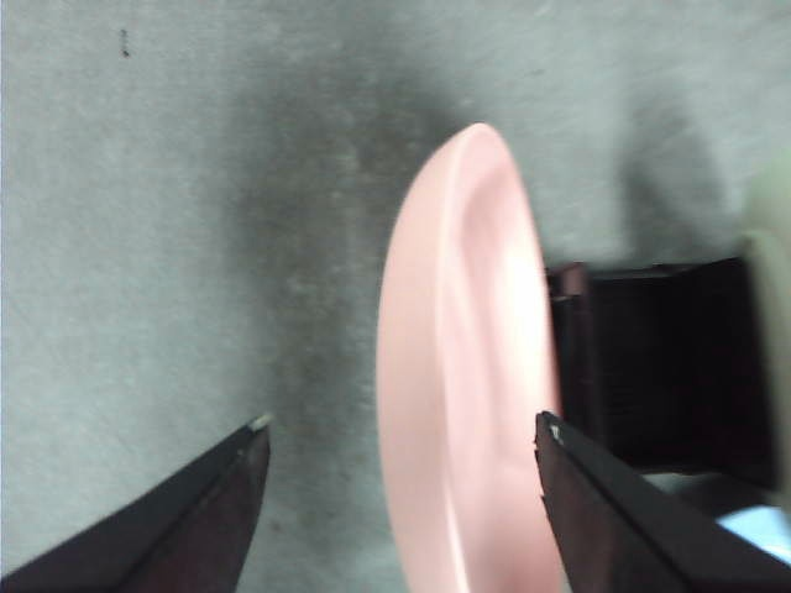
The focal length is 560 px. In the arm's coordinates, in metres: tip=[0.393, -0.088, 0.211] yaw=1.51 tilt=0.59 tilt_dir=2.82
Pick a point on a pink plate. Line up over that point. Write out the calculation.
Pink plate: pixel (487, 358)
Spot straight below the gripper: (395, 429)
Error right in the image ≈ 0.060 m
Error up in the image ≈ 0.029 m
Image right, in the arm's axes = (cos(yaw), sin(yaw)) = (cos(1.51), sin(1.51)) = (0.061, 0.998)
Image up, in the arm's axes = (-sin(yaw), cos(yaw)) = (-0.998, 0.061)
Move = error right × image right + error up × image up = 0.060 × (0.061, 0.998) + 0.029 × (-0.998, 0.061) = (-0.025, 0.062) m
Goal = tip + move = (0.393, -0.088) + (-0.025, 0.062) = (0.368, -0.026) m
Length of the move = √((-0.025)² + 0.062²) = 0.067 m
Already lined up (within 0.02 m)? 0.067 ≥ 0.02, so no
